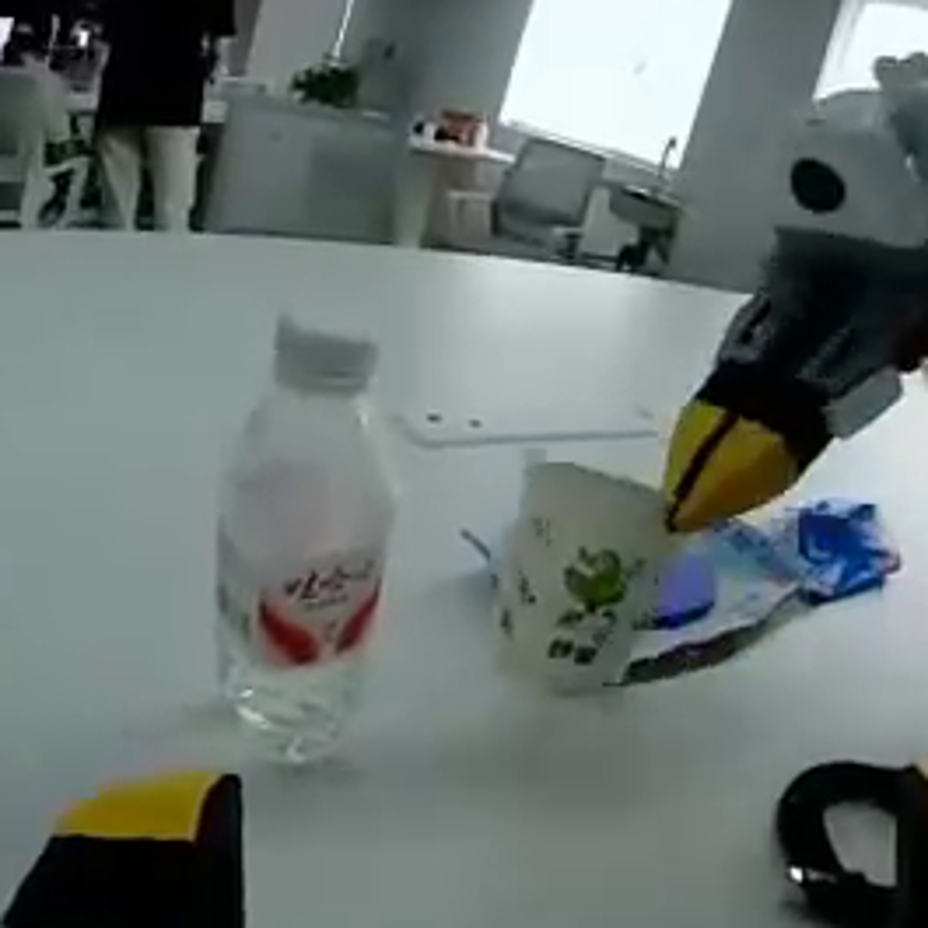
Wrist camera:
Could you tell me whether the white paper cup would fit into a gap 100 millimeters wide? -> yes
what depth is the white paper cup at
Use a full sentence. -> From the look of it, the white paper cup is 264 millimeters from the camera.
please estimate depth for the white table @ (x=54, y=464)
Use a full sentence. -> From the look of it, the white table is 377 millimeters from the camera.
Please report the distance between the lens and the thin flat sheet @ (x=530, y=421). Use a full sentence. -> The distance from the camera to the thin flat sheet is 638 millimeters.
